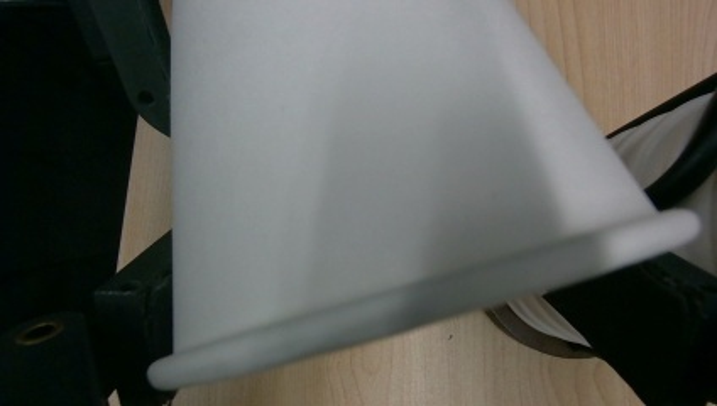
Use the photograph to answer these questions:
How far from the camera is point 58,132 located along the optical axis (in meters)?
0.20

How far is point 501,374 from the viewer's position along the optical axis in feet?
0.61

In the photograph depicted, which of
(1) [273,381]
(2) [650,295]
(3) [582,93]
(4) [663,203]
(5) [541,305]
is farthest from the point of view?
(3) [582,93]

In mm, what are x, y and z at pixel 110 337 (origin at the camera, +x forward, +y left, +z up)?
(56, 38, -21)

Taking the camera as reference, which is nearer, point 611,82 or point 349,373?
point 349,373

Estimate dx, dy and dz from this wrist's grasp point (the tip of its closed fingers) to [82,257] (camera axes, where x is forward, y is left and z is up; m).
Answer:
(0.069, 0.146, -0.021)

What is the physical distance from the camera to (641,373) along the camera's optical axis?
0.07 metres

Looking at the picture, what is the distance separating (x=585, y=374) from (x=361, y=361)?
0.386 ft

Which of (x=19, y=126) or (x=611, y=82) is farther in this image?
(x=611, y=82)

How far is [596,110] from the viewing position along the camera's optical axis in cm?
21.9

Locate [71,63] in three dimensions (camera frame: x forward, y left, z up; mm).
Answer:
(215, 169, 82)

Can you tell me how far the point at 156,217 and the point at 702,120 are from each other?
0.21m

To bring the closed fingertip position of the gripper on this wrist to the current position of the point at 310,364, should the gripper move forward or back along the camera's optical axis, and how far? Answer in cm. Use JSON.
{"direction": "forward", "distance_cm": 6.9}

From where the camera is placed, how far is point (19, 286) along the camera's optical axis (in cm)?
17.1

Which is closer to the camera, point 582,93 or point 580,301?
point 580,301

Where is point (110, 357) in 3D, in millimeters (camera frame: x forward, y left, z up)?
(58, 39, -25)

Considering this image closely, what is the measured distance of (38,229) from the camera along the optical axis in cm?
17.9

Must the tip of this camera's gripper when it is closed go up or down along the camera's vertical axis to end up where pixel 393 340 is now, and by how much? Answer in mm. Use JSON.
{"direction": "down", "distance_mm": 64}

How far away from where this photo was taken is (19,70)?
200 millimetres

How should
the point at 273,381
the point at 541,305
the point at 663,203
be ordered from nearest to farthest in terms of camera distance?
the point at 663,203 < the point at 541,305 < the point at 273,381

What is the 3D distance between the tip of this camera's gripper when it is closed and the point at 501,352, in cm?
12.4

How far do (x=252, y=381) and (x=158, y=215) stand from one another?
0.316ft

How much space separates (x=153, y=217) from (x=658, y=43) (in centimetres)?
31.7

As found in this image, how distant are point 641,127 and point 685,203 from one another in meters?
0.04

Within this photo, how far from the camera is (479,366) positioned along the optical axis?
0.615 ft

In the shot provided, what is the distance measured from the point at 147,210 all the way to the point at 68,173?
0.05 metres

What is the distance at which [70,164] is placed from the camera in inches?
7.54
